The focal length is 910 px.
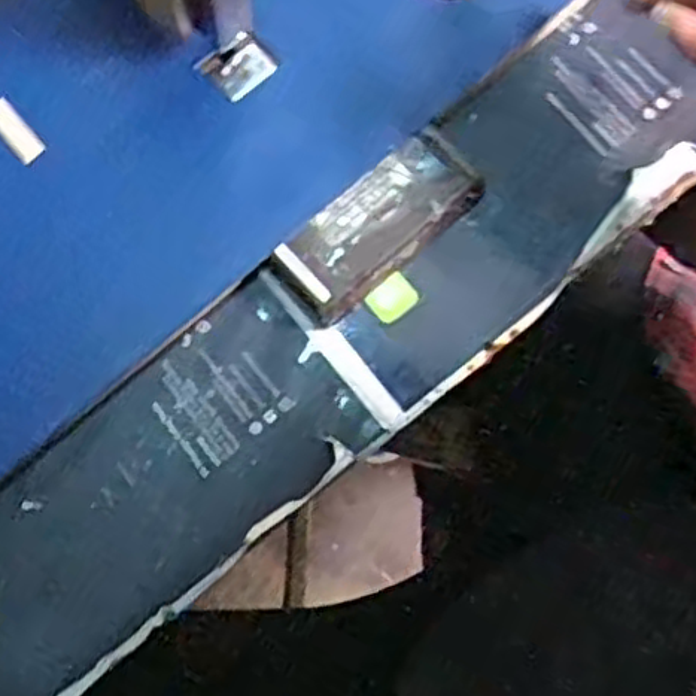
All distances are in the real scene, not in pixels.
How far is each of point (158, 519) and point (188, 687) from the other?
1.037 ft

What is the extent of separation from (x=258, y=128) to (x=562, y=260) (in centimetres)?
18.2

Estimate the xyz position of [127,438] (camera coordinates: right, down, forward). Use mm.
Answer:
(-117, 48, 478)

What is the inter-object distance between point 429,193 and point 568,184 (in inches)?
3.57

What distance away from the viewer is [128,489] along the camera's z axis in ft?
1.556

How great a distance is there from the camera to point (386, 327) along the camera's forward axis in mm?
500

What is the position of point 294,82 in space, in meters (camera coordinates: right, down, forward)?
(-0.030, -0.147, 0.492)

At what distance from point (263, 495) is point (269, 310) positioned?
9.7 cm

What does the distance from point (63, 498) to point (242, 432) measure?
0.327 feet

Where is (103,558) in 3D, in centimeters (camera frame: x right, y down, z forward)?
(-12.7, 10.7, 47.0)

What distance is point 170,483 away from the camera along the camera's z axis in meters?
0.477

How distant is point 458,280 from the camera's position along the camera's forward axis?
509mm

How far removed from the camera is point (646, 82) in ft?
1.752

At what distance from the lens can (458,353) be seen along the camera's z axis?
0.502 metres

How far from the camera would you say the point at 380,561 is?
126.6 cm

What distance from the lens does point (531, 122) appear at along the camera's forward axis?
529mm

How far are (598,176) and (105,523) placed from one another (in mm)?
330

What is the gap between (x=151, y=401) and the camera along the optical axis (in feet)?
1.579
